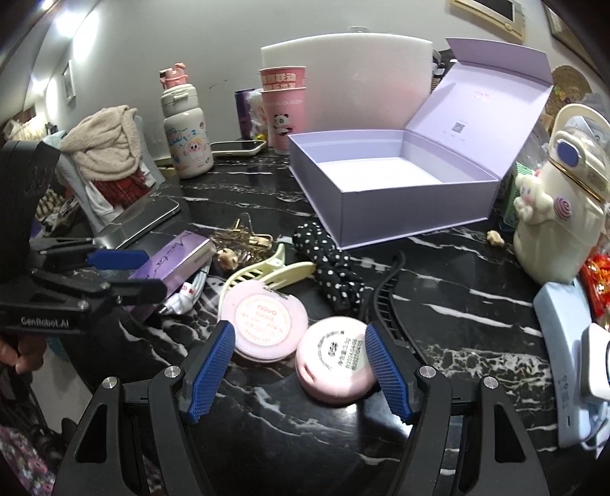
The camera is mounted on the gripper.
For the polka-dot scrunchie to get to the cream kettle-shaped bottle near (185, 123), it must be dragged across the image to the left.
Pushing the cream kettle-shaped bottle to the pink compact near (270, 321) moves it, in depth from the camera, closer
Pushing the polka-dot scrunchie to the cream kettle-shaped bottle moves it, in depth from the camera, farther
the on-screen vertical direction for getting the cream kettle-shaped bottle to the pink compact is down
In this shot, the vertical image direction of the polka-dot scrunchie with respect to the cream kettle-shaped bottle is down.
